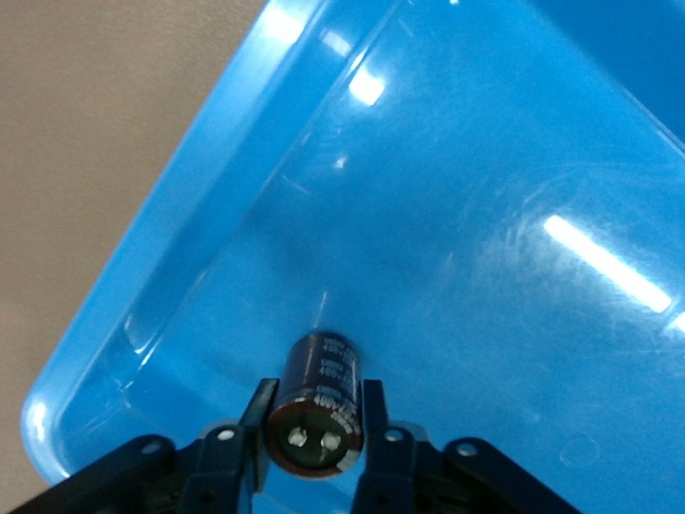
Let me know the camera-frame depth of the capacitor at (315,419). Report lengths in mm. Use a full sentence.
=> The range from the camera to the capacitor at (315,419) is 124 mm.
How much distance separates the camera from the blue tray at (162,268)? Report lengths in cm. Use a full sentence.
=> The estimated depth of the blue tray at (162,268) from the camera is 13.4 cm.
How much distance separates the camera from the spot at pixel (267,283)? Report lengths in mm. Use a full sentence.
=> Seen from the camera, the spot at pixel (267,283) lies at a depth of 160 mm.
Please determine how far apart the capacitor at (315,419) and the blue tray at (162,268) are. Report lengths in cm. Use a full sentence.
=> The direct distance between the capacitor at (315,419) and the blue tray at (162,268) works out to 6.9 cm.
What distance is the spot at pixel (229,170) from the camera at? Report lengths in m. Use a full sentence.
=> In this image, the depth of the spot at pixel (229,170) is roughly 0.125 m.
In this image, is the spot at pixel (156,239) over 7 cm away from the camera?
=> Yes
